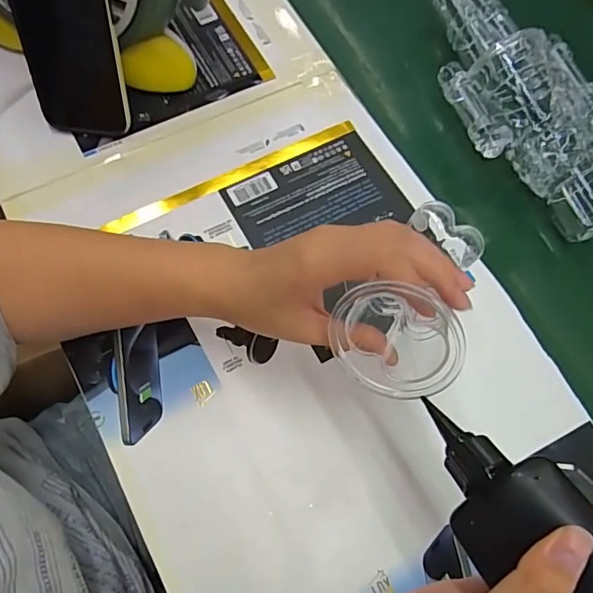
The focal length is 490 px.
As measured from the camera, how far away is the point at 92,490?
1.396 feet

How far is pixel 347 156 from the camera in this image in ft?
1.558

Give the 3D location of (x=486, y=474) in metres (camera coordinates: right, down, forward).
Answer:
(0.086, 0.082, 0.216)

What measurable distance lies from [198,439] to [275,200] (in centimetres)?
21.8

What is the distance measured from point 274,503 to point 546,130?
1.233ft

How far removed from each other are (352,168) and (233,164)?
0.108 meters

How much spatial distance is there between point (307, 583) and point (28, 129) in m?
0.453

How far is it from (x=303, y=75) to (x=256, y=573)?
0.445 metres

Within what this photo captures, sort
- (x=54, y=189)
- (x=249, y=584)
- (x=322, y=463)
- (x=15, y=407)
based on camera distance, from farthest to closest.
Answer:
1. (x=15, y=407)
2. (x=54, y=189)
3. (x=322, y=463)
4. (x=249, y=584)

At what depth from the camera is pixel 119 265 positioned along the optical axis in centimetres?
33.0

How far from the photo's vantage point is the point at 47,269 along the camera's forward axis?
0.332m

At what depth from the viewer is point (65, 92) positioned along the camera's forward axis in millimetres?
601

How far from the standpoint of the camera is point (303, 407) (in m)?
0.368

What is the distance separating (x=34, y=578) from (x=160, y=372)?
0.165 m

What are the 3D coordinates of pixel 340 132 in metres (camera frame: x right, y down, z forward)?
(0.040, -0.146, 0.487)

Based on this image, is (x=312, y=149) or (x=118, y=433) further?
(x=312, y=149)

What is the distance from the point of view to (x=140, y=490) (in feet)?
1.092

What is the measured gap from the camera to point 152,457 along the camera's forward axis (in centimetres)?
34.6

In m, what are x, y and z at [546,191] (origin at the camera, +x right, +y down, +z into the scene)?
(0.218, -0.087, 0.457)

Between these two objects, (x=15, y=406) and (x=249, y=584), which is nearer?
(x=249, y=584)

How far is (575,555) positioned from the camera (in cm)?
17.6

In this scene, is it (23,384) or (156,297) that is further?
(23,384)

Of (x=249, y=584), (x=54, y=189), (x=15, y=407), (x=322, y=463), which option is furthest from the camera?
(x=15, y=407)
